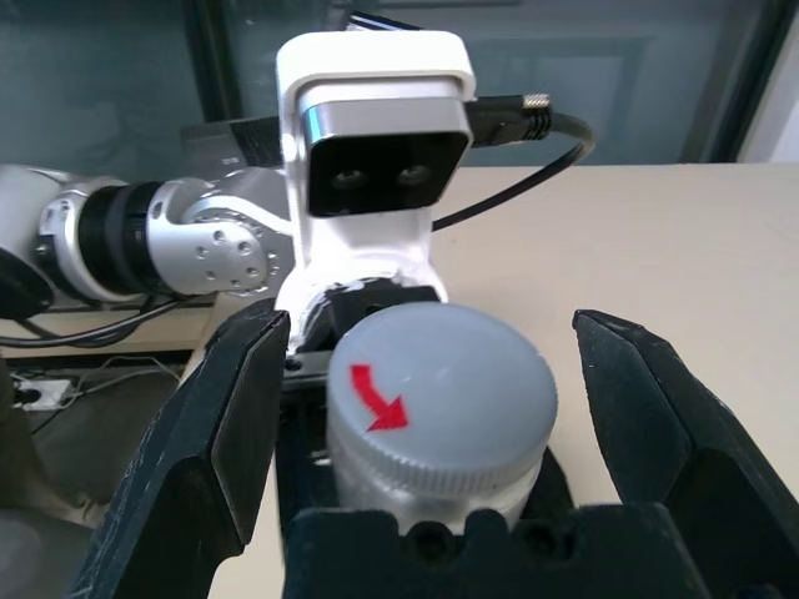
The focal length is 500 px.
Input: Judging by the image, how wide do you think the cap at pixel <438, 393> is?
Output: 5.0 centimetres
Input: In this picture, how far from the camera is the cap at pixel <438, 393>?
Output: 10.8 centimetres
